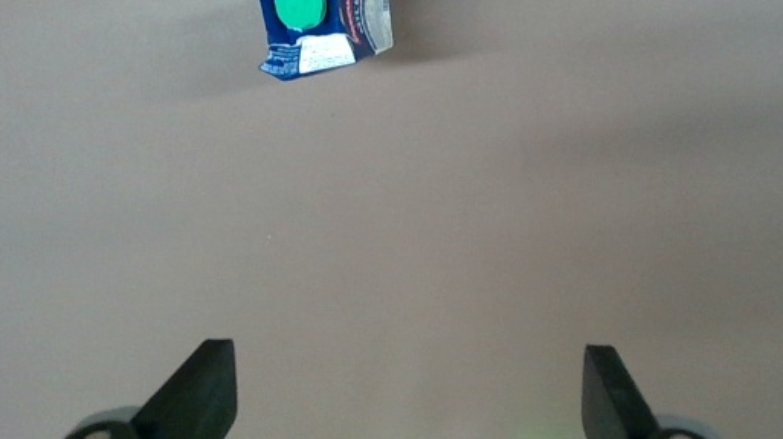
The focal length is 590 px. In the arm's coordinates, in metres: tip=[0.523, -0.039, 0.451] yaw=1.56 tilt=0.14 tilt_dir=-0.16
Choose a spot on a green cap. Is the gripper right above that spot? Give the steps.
Green cap: pixel (301, 6)
Where the gripper would land: (446, 115)
Offset right in the image ≈ -0.089 m
Offset up in the image ≈ 0.107 m
Image right, in the arm's axes = (cos(yaw), sin(yaw)) = (cos(1.56), sin(1.56)) = (0.011, 1.000)
Image up, in the arm's axes = (-sin(yaw), cos(yaw)) = (-1.000, 0.011)
Move = offset right × image right + offset up × image up = -0.089 × (0.011, 1.000) + 0.107 × (-1.000, 0.011) = (-0.108, -0.088) m
Target = tip + move = (0.523, -0.039) + (-0.108, -0.088) = (0.415, -0.127) m
Length of the move = √((-0.108)² + (-0.088)²) = 0.139 m
Lined up (within 0.02 m)? 0.139 ≥ 0.02, so no
